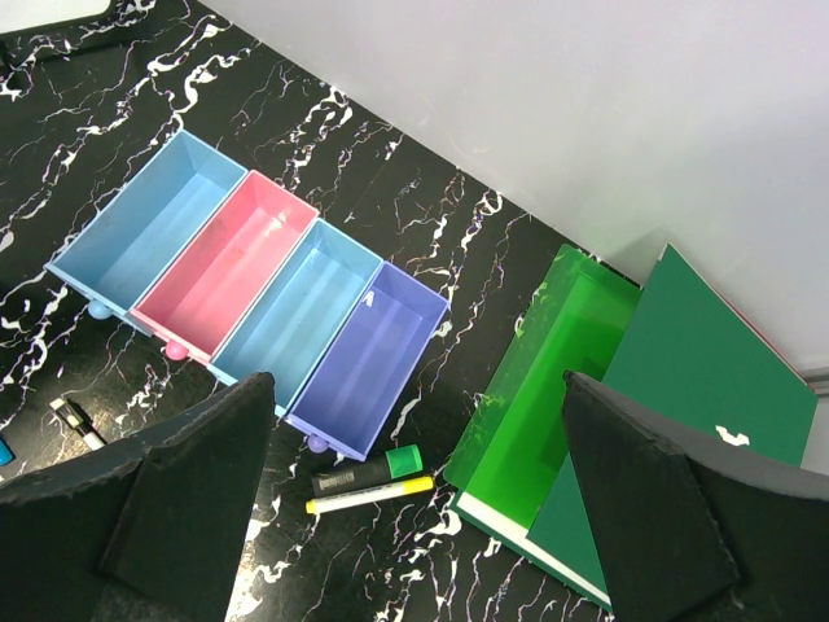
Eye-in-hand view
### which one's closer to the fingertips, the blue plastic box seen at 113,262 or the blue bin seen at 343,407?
blue bin

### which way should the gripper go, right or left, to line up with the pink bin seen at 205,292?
left

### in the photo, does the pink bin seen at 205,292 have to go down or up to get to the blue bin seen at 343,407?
down

